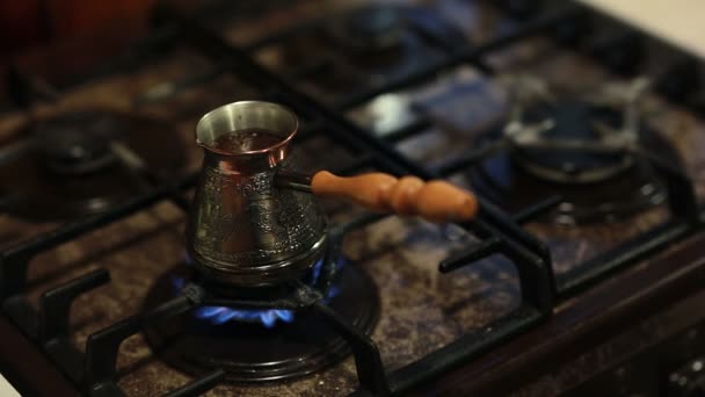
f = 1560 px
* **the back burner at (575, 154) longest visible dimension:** 154 mm
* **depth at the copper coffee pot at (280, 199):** 1012 mm
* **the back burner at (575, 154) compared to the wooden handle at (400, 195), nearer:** the wooden handle
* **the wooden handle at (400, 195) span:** 100 mm
